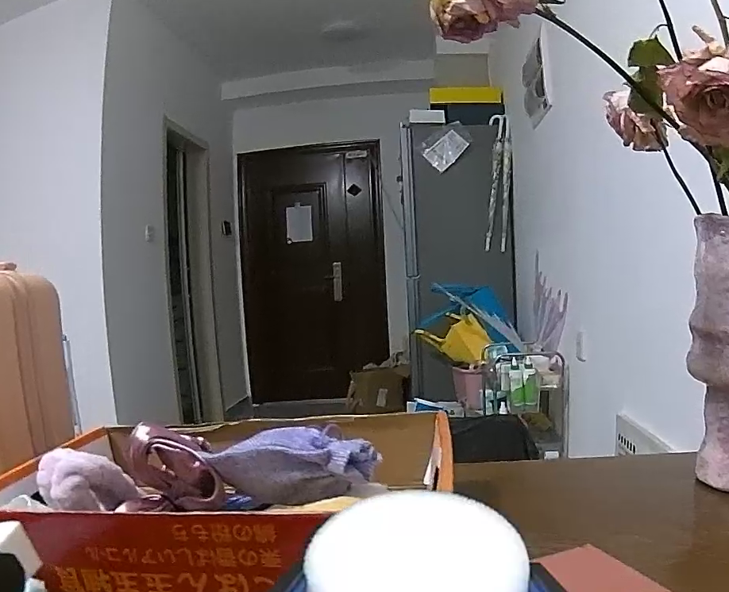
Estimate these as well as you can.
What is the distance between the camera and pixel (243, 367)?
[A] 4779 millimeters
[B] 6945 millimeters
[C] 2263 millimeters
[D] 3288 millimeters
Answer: A
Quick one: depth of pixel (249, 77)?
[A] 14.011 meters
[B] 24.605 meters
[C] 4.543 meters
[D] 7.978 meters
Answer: C
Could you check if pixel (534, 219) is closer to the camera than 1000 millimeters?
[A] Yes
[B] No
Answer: B
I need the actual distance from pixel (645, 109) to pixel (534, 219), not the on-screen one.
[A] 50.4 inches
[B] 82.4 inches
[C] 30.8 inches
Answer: B
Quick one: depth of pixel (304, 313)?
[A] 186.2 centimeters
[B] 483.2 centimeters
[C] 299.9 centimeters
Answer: B
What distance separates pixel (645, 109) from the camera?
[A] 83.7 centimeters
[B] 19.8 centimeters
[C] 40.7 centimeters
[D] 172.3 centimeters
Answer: C
